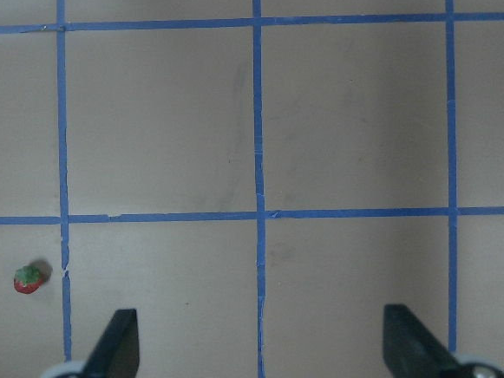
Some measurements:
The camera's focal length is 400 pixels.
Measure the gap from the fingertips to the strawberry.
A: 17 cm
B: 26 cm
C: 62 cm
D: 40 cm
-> D
